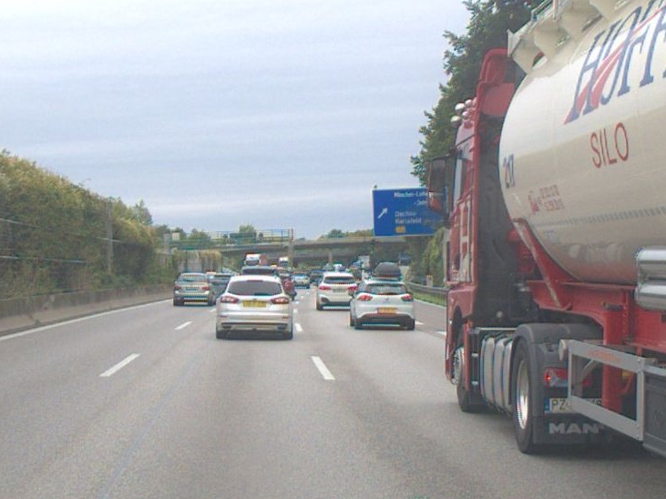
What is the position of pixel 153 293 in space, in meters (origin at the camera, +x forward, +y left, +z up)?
(76.74, 9.41, -2.23)

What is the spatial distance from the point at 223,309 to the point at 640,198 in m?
23.8

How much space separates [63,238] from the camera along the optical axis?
49.9 metres

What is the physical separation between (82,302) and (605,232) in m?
41.9

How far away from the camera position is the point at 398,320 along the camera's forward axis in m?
41.5

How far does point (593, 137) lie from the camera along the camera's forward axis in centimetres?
1070

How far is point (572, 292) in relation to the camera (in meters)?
13.8

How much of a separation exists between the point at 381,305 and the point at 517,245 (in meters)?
25.0

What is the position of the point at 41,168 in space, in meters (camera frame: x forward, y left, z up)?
(49.01, 9.78, 2.60)

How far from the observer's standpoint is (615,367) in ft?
34.1

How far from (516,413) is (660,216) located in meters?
4.91

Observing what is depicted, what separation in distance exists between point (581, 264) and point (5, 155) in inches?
1267

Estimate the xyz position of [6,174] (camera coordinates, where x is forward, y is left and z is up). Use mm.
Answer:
(40378, 9030, 1980)

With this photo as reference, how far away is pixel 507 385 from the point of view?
1410 cm

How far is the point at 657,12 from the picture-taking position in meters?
9.27

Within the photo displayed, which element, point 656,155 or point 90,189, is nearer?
point 656,155

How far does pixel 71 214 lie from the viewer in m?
52.2

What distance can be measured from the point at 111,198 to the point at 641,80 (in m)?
61.3

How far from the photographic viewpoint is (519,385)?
1354 centimetres
